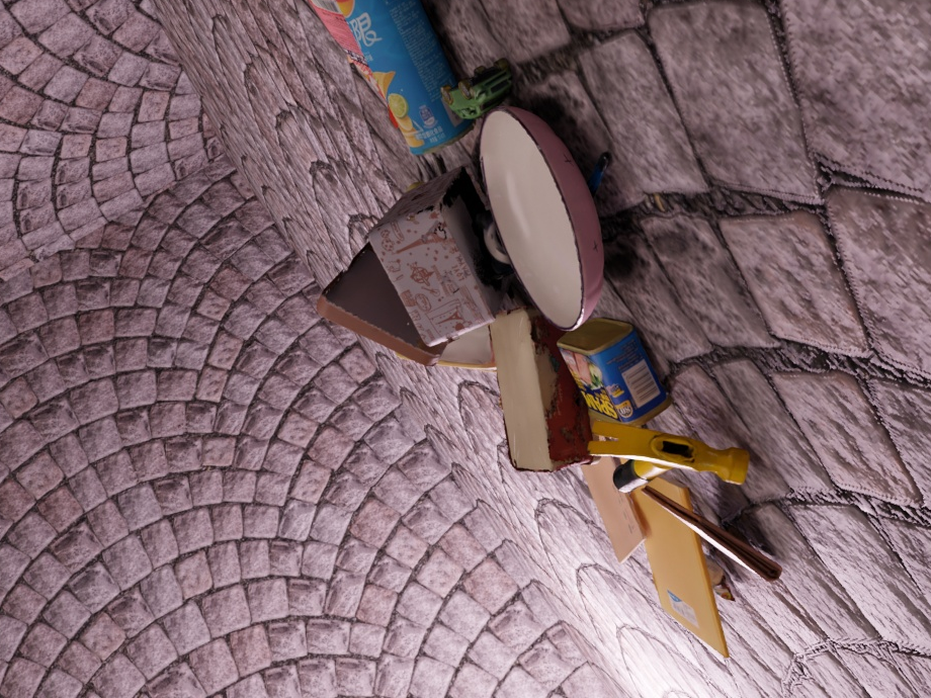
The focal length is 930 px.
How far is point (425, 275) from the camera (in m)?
0.872
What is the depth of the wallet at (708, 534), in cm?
88.2
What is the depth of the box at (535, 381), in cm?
94.4
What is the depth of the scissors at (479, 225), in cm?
113.5
